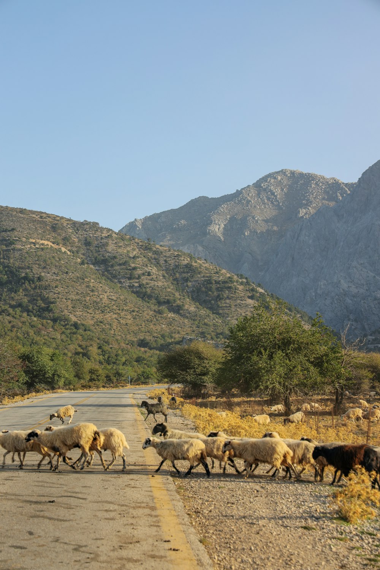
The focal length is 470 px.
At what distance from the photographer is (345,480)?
10789 millimetres

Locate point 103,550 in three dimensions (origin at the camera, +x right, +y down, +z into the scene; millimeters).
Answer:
(-1038, 3193, 5652)

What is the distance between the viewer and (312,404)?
1399 inches

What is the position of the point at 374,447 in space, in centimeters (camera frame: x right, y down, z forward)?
(398, 349, 1014)

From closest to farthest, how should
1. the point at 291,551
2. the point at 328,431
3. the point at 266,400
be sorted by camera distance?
the point at 291,551 < the point at 328,431 < the point at 266,400

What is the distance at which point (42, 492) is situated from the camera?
28.7ft

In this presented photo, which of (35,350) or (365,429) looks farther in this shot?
(35,350)

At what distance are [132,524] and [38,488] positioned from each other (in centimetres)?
313

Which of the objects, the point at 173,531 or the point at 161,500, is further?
the point at 161,500

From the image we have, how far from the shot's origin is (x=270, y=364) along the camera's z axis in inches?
1169

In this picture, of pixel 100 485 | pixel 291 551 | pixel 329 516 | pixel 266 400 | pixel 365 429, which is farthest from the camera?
pixel 266 400

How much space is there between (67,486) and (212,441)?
12.5ft

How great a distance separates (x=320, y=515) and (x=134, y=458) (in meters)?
6.37

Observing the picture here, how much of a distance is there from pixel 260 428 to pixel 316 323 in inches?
649

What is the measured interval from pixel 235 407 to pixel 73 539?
1167 inches

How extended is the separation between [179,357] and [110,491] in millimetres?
40317

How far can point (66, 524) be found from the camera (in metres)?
6.74

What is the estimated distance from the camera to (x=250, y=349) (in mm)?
32781

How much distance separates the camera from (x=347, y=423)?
2436 centimetres

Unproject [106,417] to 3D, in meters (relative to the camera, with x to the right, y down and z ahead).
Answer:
(-4.35, 6.87, 24.41)

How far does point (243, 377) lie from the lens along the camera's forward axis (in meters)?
33.1

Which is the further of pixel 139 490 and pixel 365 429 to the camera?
pixel 365 429

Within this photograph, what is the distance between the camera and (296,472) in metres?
11.4
